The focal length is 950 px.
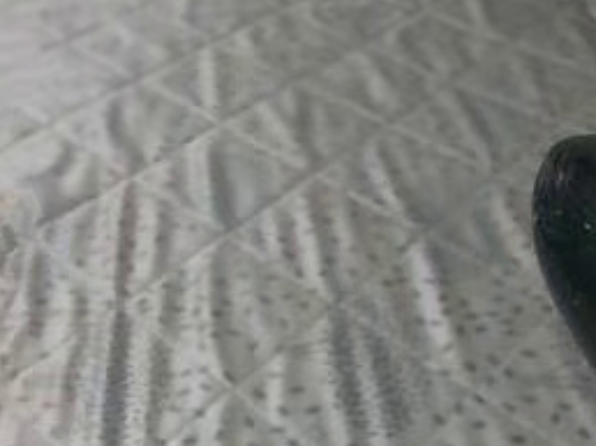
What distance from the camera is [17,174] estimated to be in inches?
27.55

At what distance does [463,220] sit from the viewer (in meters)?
0.70

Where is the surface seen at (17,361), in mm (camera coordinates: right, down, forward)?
(-170, 84, 569)

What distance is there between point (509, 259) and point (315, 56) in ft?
0.92

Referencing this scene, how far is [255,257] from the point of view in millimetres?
651

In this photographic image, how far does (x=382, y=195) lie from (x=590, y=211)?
616 mm

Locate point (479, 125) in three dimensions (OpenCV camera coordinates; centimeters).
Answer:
(14.6, -8.0, 78.5)

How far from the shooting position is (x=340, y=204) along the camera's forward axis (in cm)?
69.9

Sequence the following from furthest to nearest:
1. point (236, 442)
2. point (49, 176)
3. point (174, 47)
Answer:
point (174, 47) → point (49, 176) → point (236, 442)

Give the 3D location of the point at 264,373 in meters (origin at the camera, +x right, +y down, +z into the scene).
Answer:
(-0.021, 0.089, 0.578)

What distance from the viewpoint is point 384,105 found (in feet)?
2.62

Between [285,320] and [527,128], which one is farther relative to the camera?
[527,128]

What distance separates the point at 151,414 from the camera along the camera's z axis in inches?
21.68

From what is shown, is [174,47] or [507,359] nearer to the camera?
[507,359]

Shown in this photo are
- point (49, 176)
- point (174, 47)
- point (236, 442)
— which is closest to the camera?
point (236, 442)

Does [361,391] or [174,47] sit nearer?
[361,391]

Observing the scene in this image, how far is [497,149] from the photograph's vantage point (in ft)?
2.51

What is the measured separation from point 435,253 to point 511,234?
0.06 meters

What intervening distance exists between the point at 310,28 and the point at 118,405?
0.45 metres

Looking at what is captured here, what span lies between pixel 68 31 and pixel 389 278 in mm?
408

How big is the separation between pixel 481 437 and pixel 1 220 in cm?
34.9

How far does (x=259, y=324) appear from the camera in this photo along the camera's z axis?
0.61m

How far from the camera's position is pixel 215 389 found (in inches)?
22.31
